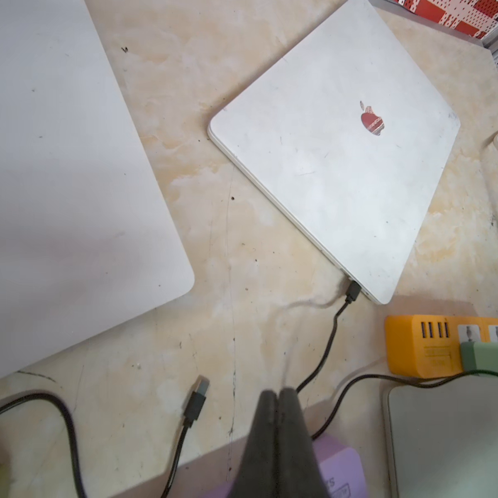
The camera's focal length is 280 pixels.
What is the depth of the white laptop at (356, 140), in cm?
27.7
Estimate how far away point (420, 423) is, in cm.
23.9
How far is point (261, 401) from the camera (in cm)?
8.7
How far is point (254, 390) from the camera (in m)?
0.197
